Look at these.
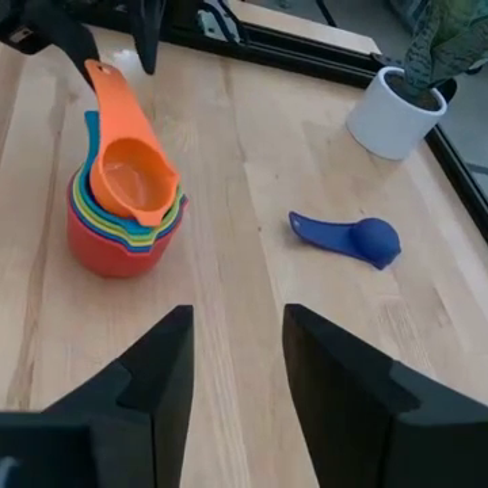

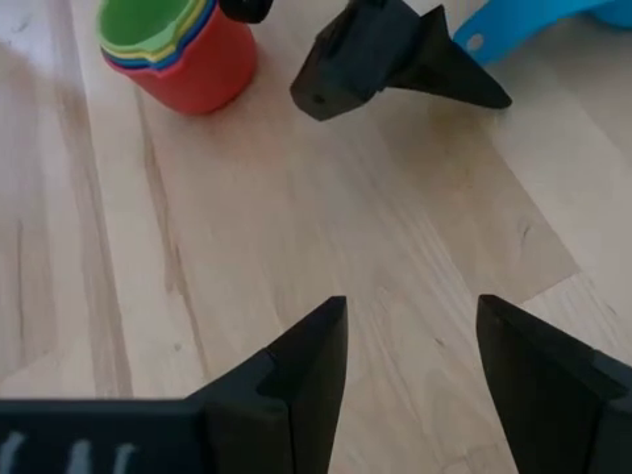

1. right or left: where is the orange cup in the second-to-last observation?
Left
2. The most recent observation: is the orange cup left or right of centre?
Left
